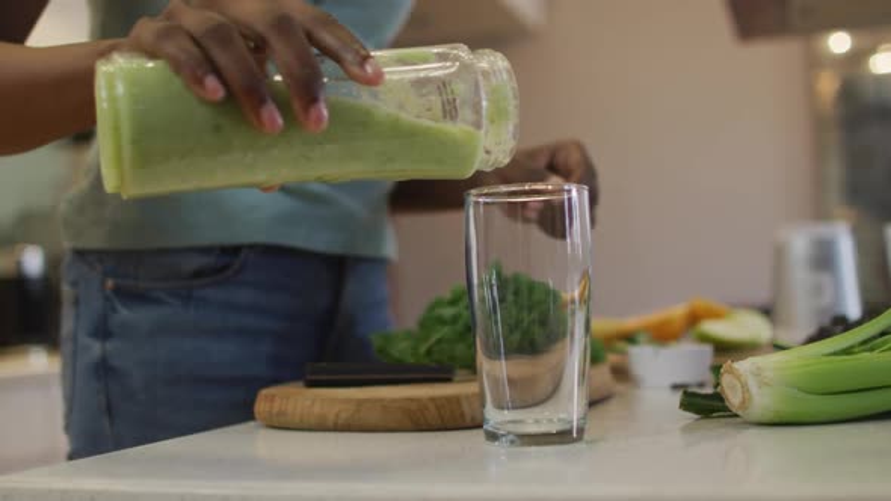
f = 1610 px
distance camera to the tall drinking glass: 98.8 centimeters
more distant: the spot at pixel (234, 175) or the knife: the knife
depth at the wooden cutting board: 111.1 centimeters
